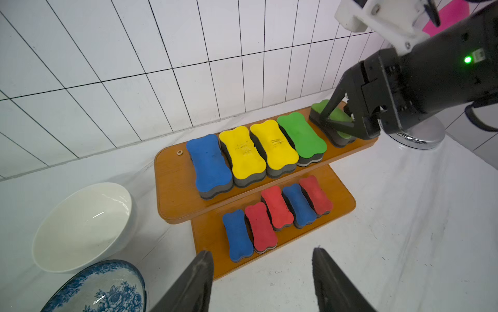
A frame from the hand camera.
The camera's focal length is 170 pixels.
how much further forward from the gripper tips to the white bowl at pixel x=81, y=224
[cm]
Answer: That'd be 14 centimeters.
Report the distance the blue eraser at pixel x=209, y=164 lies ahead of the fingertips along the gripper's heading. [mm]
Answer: 100 millimeters forward.
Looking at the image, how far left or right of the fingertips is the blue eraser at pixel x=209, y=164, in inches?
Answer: Maybe 2 inches to the left.
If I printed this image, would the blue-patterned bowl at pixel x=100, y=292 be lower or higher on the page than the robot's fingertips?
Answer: In the image, the blue-patterned bowl at pixel x=100, y=292 appears lower than the robot's fingertips.
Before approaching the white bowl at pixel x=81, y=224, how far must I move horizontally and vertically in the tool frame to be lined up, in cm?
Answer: To center the white bowl at pixel x=81, y=224 on the tool axis, the gripper moves 28 centimeters to the left and 13 centimeters down.
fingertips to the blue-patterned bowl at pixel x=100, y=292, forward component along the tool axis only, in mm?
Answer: 70 millimeters from the fingertips.
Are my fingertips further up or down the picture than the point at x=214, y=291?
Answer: In the picture, the fingertips appear further up.
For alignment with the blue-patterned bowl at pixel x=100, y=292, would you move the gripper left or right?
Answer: I'd say left.
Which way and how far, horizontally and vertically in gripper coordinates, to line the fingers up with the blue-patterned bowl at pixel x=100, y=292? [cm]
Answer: The gripper should go 21 centimeters to the left and 17 centimeters down.
